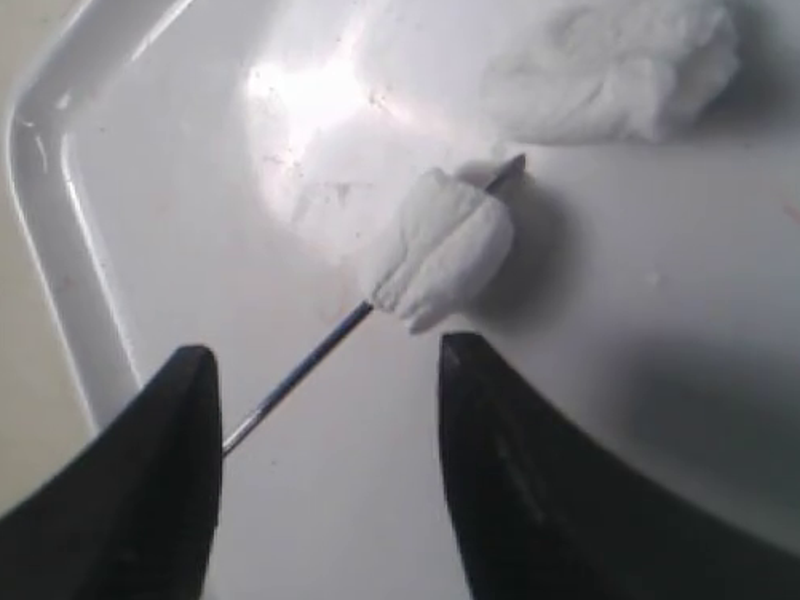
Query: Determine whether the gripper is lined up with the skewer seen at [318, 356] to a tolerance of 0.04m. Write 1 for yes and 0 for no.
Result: 1
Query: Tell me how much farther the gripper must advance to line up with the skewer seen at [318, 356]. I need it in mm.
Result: Approx. 49mm.
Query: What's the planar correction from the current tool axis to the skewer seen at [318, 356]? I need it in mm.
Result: Left by 1mm / down by 22mm.
